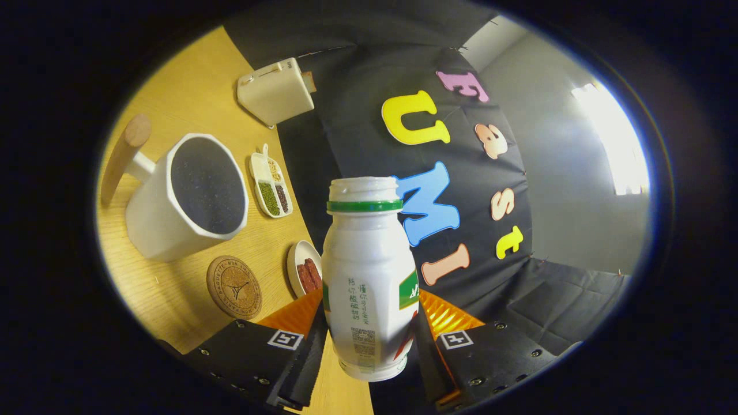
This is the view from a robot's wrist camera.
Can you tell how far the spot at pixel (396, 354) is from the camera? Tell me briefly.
Looking through the camera, the spot at pixel (396, 354) is about 96 millimeters away.

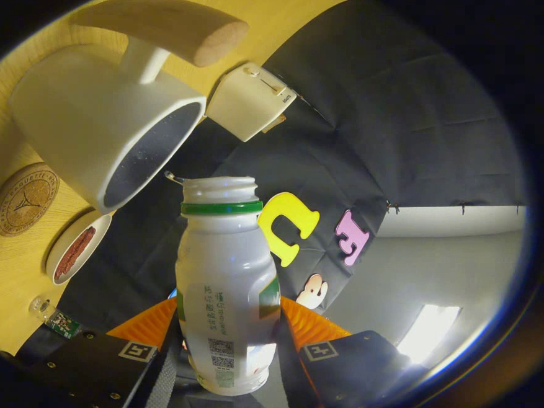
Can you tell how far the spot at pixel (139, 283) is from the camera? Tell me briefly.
Looking through the camera, the spot at pixel (139, 283) is about 583 millimeters away.

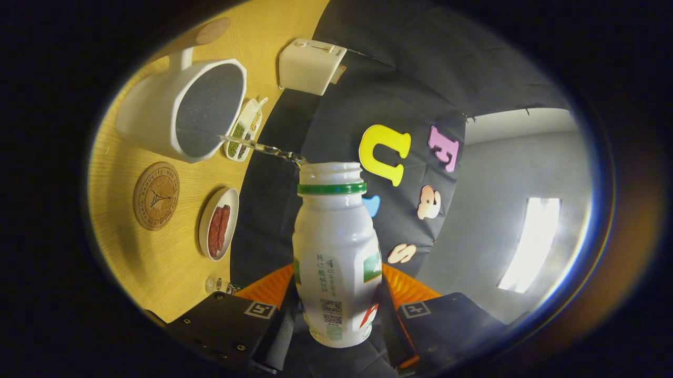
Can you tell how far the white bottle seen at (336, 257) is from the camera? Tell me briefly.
Looking through the camera, the white bottle seen at (336, 257) is about 87 millimeters away.

